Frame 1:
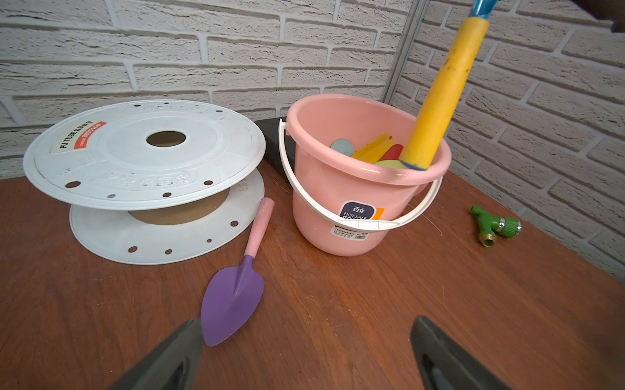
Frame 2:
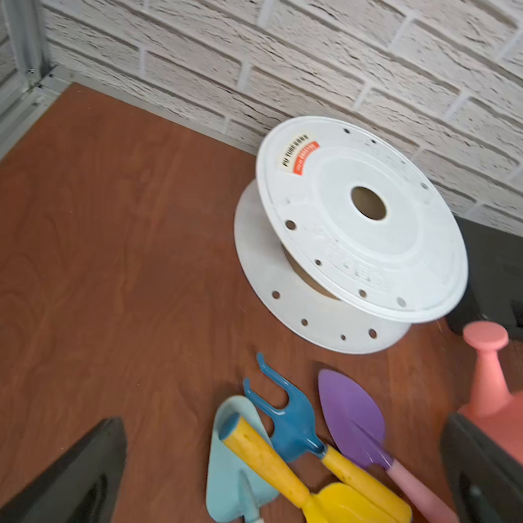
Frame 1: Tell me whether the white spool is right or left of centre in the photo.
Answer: left
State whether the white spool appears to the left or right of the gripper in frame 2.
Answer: right
